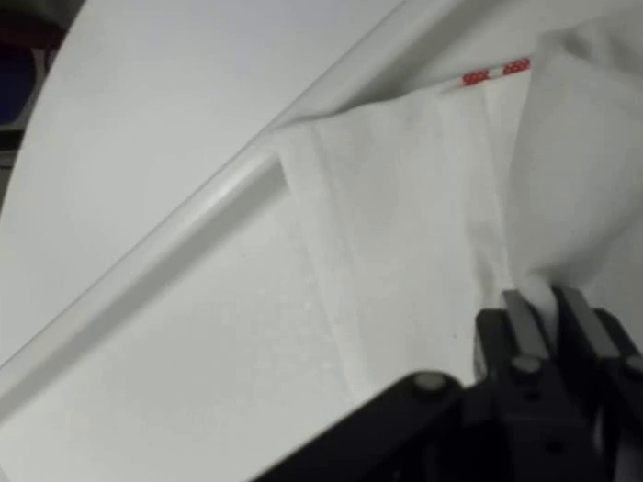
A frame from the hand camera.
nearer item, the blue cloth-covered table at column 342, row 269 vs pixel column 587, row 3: not in view
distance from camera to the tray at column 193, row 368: 34.1 cm
